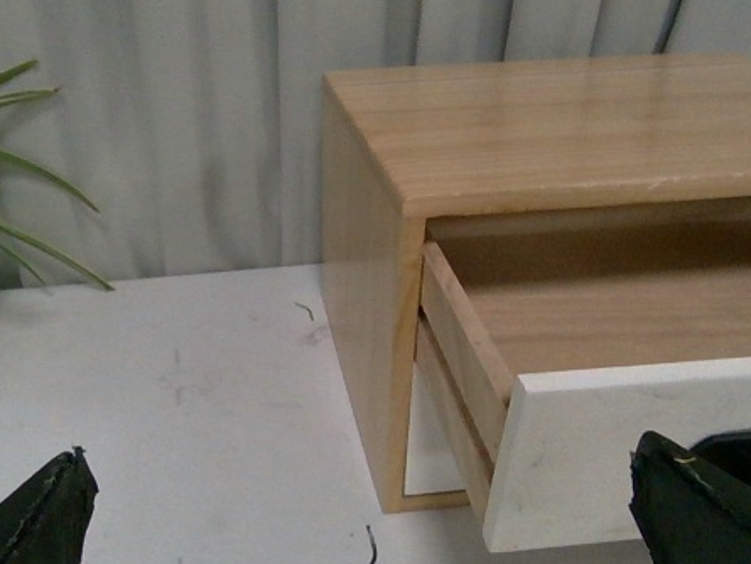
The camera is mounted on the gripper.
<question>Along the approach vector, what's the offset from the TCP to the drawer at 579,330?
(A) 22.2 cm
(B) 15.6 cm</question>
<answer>A</answer>
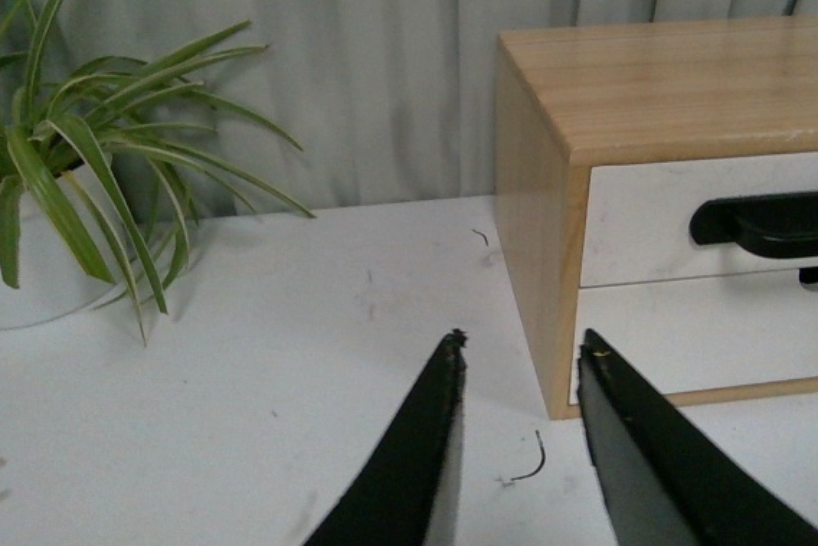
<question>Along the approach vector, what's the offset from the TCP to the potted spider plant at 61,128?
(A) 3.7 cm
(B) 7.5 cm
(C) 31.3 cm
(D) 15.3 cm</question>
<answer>C</answer>
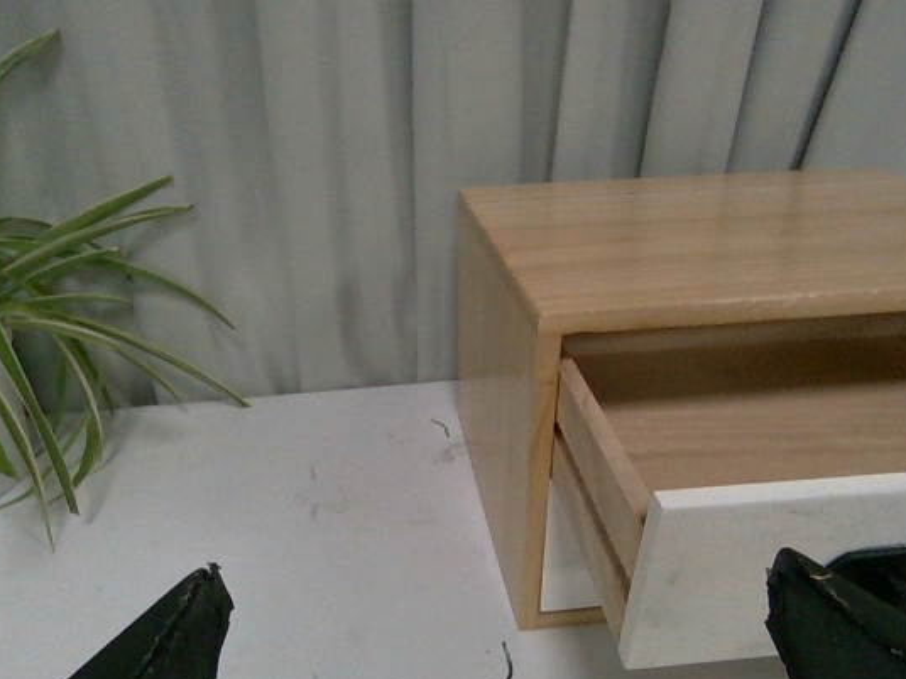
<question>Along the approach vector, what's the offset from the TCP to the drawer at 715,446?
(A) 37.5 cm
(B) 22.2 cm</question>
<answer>B</answer>
